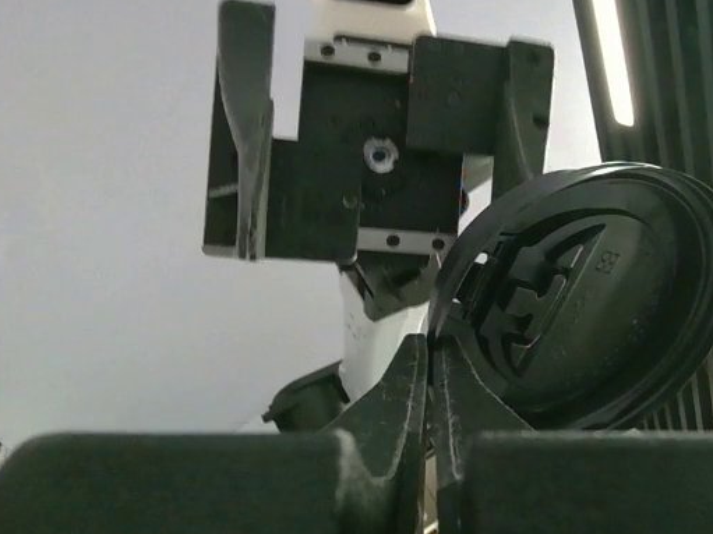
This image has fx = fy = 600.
Depth check: is the lid at (595, 290) in front of pixel (671, 6) from the camera's point of view? Write 1 for yes and 0 for no.
=> 1
